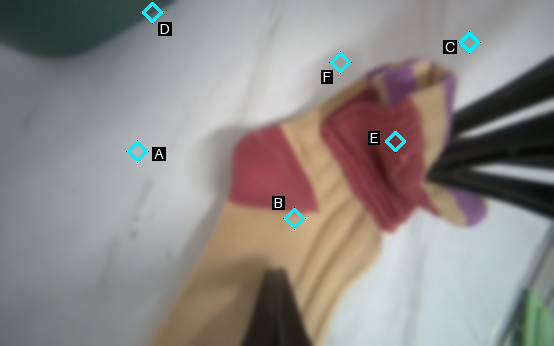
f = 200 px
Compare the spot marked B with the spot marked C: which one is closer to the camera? the spot marked B
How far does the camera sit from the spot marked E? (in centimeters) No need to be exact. 8 centimeters
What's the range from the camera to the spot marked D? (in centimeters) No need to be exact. 9 centimeters
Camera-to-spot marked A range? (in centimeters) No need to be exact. 9 centimeters
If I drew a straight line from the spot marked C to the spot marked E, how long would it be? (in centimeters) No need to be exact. 18 centimeters
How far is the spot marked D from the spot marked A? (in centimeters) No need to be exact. 6 centimeters
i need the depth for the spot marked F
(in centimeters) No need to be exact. 13 centimeters
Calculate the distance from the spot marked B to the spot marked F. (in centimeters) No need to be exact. 10 centimeters
